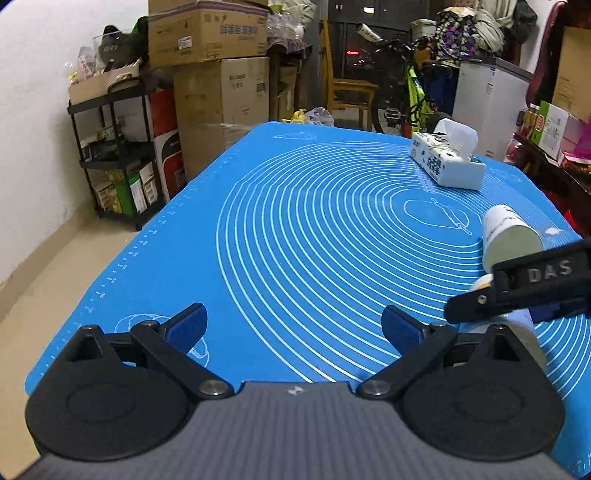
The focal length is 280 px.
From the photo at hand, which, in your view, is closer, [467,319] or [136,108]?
[467,319]

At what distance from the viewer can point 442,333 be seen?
0.09m

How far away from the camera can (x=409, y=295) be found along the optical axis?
0.708 feet

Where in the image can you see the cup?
(517, 325)

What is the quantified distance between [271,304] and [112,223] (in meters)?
1.17

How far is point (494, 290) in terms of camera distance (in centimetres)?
10.3

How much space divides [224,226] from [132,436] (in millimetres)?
257

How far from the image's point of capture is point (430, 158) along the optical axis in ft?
1.30

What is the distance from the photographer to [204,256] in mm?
246

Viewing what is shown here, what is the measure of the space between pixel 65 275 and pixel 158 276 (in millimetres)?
964

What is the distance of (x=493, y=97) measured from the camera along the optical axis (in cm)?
101.5

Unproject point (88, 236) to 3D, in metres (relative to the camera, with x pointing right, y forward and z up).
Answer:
(-0.917, 0.962, 0.024)

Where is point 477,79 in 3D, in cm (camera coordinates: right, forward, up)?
(107.2, 116.2, 96.2)

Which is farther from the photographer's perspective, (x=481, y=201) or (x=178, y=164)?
(x=178, y=164)

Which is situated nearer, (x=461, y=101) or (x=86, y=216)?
(x=86, y=216)

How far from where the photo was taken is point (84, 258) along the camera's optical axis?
0.87 m

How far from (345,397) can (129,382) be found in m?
0.05

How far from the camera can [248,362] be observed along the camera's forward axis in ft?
0.55
